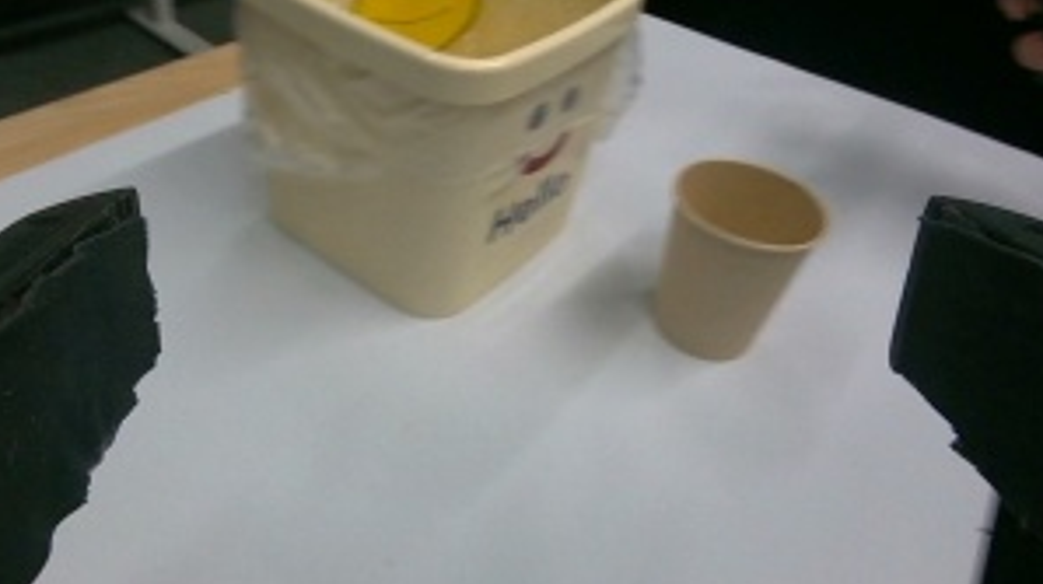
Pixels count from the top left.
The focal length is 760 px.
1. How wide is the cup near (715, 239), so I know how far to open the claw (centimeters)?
5.8 cm.
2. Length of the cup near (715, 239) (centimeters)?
10.1 cm.
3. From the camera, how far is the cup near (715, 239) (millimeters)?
335 mm.
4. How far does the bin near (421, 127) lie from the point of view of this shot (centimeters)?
31.8 cm.
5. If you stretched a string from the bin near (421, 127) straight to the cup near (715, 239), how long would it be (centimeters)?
13.9 cm.
